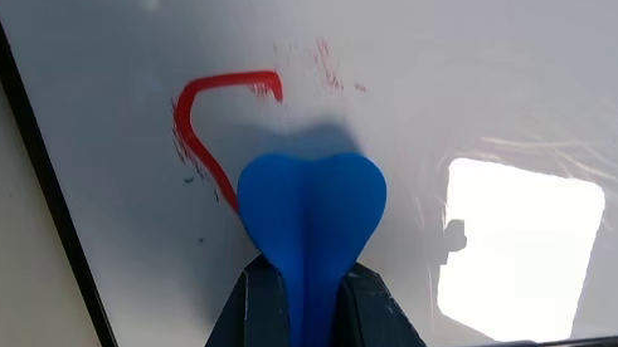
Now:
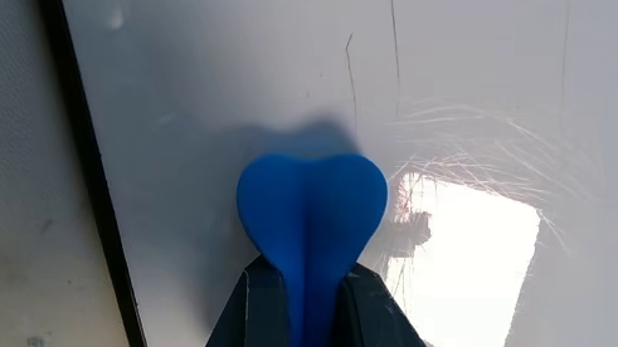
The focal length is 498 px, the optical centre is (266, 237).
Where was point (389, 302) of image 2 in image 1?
on the gripper
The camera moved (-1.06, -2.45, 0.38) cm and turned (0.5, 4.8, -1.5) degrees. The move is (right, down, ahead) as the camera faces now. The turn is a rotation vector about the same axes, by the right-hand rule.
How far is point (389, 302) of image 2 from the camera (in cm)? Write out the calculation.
In image 1: it moves with the camera, so can't triangulate
Depth ≈ 9.9 cm
